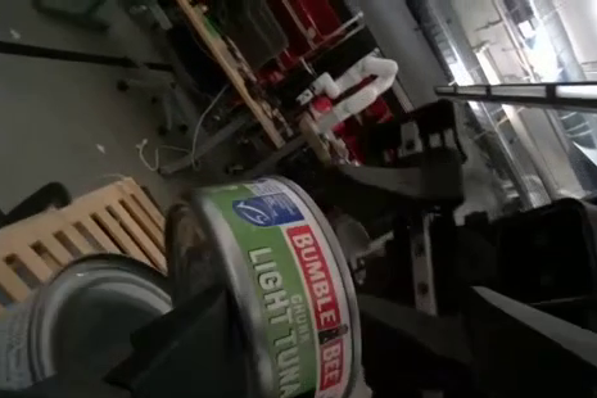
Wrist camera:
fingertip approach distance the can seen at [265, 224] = 1.0 cm
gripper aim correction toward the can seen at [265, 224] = Left by 2.4 cm, up by 2.0 cm
